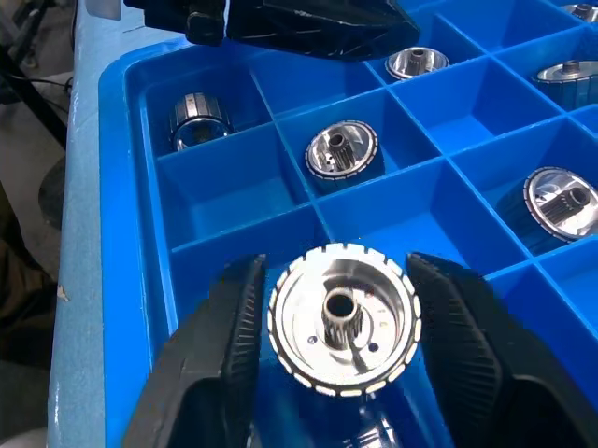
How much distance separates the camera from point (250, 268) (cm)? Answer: 9.9cm from the camera.
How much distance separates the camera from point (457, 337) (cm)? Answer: 7.7cm from the camera.
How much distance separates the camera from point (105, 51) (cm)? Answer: 30.2cm from the camera.
